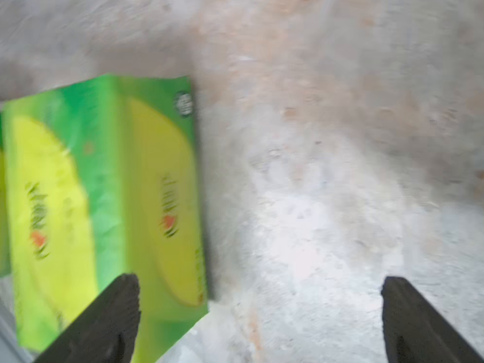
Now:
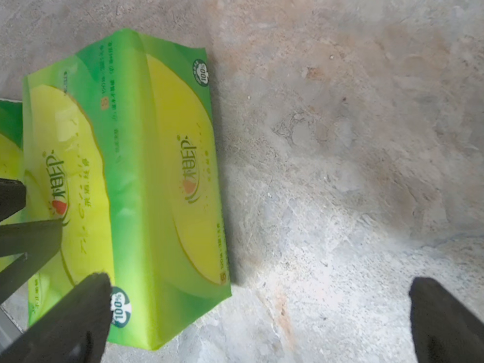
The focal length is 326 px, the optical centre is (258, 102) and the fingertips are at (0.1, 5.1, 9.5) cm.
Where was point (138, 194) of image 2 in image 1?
[120, 237]
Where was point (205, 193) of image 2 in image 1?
[184, 223]
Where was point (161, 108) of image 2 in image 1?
[143, 152]
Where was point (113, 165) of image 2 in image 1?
[96, 208]
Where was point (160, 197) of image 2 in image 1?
[141, 237]
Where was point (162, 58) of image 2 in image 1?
[144, 97]
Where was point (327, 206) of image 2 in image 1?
[297, 241]
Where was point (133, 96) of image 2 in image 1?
[115, 144]
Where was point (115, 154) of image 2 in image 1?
[98, 198]
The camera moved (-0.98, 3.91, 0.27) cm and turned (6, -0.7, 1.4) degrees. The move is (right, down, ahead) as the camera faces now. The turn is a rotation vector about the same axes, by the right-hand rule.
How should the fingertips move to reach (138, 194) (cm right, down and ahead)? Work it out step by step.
Match in image 1: (120, 237)
Lens distortion: small
Corrected for the turn = (120, 237) rotated by (-6, 0.7, -1.4) degrees = (122, 282)
Disparity in y = 282 − 194 = 88 px
Pixels from centre = 282 − 102 = 180 px
Depth = (focal length × move down − pixels from centre × move ahead) ÷ disparity = (326 × 3.91 − 180 × 0.27) ÷ 88 = (1274.66 − 48.6) ÷ 88 = 1226.06 ÷ 88 = 13.9 cm
Right of the camera ≈ -5.1 cm
Down from the camera ≈ 3.6 cm
Offset = (right, down, depth) − fingertips = (-5.1, 3.6, 13.9) − (0.1, 5.1, 9.5) = (-5.2, -1.5, 4.4) cm
Between the fingers? no
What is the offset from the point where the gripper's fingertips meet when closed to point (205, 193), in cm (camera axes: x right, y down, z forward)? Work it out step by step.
Match in image 1: (184, 223)
Lens distortion: small
Corrected for the turn = (184, 223) rotated by (-6, 0.7, -1.4) degrees = (188, 265)
Disparity in y = 265 − 193 = 72 px
Pixels from centre = 265 − 102 = 163 px
Depth = (focal length × move down − pixels from centre × move ahead) ÷ disparity = (326 × 3.91 − 163 × 0.27) ÷ 72 = (1274.66 − 44.01) ÷ 72 = 1230.65 ÷ 72 = 17.1 cm
Right of the camera ≈ -2.8 cm
Down from the camera ≈ 4.5 cm
Offset = (right, down, depth) − fingertips = (-2.8, 4.5, 17.1) − (0.1, 5.1, 9.5) = (-2.9, -0.6, 7.6) cm
Between the fingers? no
